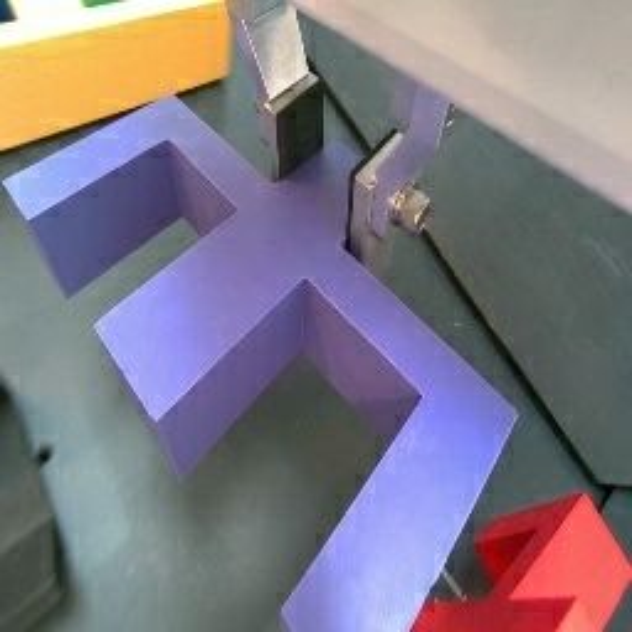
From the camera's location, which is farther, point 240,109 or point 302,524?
point 240,109

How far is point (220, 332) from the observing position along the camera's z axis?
0.357 feet

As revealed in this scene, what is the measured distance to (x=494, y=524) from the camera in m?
0.22

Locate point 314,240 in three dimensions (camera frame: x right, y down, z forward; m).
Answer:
(0.002, -0.019, 0.128)

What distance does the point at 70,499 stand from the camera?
182 mm

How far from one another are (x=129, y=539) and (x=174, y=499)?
0.91 inches

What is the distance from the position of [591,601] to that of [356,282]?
14.4 cm

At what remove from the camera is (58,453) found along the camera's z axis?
0.19 metres

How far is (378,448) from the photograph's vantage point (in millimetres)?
233

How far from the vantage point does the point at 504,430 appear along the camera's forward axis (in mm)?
101

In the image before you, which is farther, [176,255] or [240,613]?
[176,255]

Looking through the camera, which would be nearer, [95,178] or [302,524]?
[95,178]

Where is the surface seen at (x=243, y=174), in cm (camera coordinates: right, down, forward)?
(-2.4, -3.9, 14.2)

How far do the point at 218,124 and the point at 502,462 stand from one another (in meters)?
0.27

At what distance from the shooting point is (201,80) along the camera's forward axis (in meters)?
0.30

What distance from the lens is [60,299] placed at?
0.712 ft

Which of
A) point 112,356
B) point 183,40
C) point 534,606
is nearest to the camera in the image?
point 112,356

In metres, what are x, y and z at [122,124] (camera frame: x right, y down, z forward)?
(-0.075, -0.057, 0.153)

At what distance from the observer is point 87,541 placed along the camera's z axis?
0.18 meters

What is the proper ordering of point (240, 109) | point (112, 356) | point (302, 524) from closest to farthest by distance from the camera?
point (112, 356), point (302, 524), point (240, 109)

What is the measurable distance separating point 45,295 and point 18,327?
0.02 metres

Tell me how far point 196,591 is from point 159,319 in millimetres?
122

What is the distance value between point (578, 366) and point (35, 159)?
0.37 m
